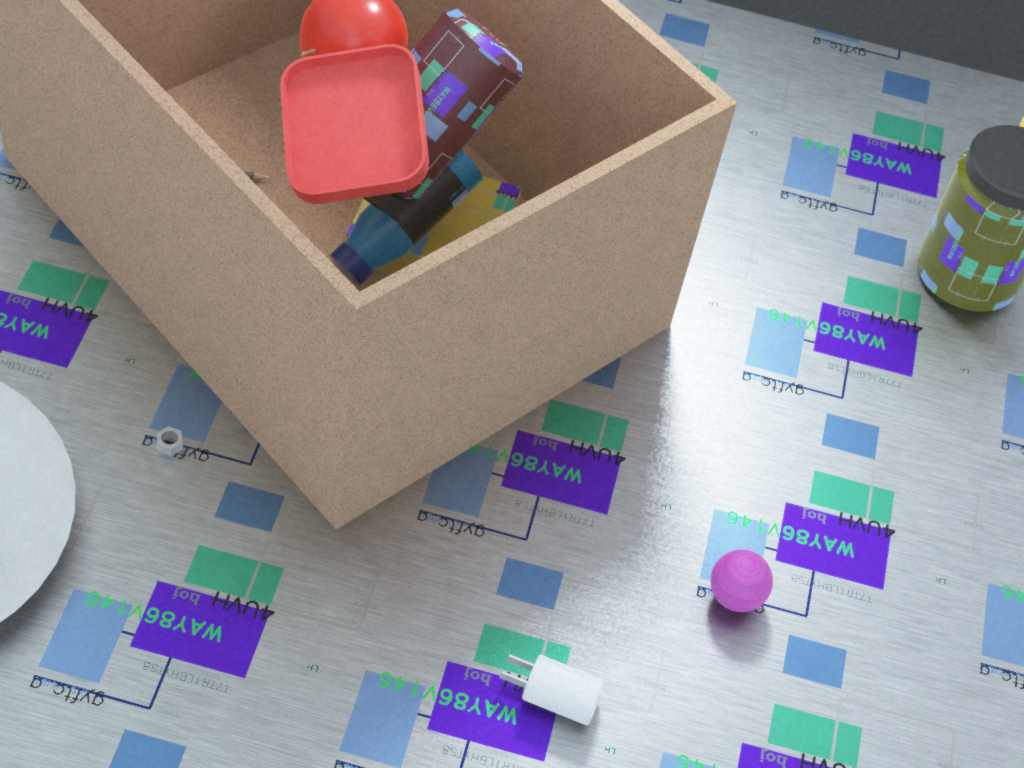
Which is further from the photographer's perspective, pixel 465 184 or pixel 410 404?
pixel 465 184

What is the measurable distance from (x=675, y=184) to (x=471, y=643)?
318 millimetres

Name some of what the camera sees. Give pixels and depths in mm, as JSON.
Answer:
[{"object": "plug", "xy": [558, 688], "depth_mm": 1134}, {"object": "nut", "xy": [168, 435], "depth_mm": 1238}]

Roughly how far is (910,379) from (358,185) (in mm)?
437

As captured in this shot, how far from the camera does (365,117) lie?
1.21 meters

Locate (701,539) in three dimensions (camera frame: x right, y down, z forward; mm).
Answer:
(125, 102, 1244)

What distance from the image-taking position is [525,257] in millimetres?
1134

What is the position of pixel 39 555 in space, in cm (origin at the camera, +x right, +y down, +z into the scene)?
(-28.9, 10.5, 115.5)

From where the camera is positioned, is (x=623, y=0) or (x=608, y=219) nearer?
(x=608, y=219)

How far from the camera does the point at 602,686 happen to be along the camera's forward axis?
1.14 m

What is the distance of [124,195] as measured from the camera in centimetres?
123.0

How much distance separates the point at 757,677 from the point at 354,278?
38.1 centimetres

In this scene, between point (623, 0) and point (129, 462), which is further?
point (623, 0)

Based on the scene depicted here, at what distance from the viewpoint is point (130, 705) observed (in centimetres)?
111.9

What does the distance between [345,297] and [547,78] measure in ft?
1.11

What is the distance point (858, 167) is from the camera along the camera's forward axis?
1.48m

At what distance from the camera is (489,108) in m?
1.23

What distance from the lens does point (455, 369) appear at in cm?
117.3
